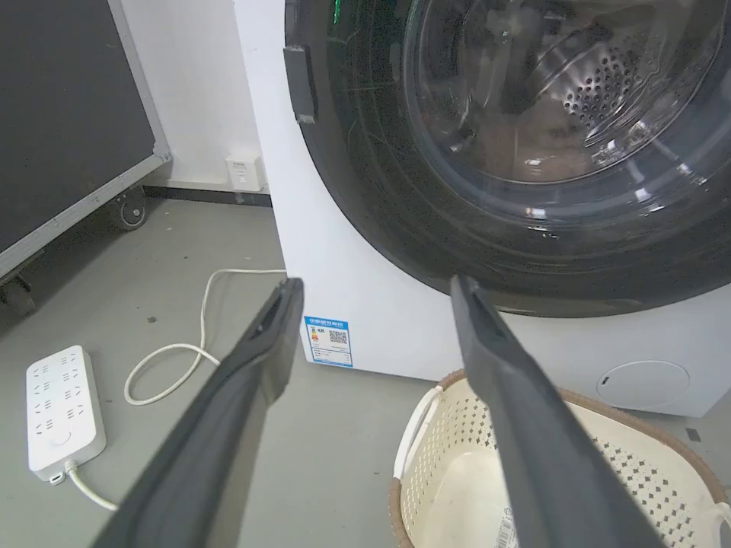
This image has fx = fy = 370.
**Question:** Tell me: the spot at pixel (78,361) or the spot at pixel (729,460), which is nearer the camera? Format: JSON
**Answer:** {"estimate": "spot at pixel (729,460)"}

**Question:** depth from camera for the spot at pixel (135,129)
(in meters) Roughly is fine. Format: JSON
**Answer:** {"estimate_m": 0.98}

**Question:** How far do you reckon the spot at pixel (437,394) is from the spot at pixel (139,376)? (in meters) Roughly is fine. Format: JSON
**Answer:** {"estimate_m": 0.55}

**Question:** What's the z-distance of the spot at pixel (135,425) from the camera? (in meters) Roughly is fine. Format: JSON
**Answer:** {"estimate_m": 0.61}

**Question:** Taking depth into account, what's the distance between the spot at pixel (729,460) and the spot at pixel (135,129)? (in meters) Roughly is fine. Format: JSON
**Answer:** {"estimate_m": 1.40}

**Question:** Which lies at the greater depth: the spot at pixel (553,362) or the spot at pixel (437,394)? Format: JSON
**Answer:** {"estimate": "spot at pixel (553,362)"}

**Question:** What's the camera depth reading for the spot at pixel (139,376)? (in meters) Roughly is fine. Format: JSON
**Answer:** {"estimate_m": 0.68}

